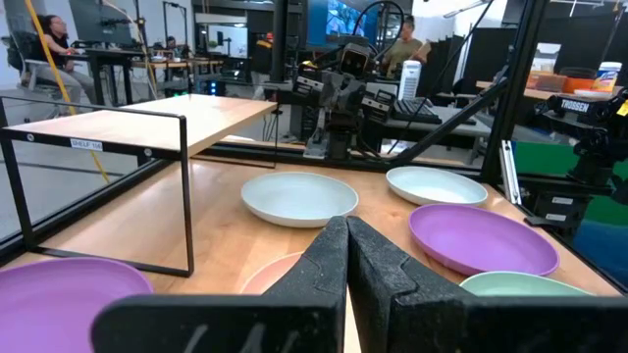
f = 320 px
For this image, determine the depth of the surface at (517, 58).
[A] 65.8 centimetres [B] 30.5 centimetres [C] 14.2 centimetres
A

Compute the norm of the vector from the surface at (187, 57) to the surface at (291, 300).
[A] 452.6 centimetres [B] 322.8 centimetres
A

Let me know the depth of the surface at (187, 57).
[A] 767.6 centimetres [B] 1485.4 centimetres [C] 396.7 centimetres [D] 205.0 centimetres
C

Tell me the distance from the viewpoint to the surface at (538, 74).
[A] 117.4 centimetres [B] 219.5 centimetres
B

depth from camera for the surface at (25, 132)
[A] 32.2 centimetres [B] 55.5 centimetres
A

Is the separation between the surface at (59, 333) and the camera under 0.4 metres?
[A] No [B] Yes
B

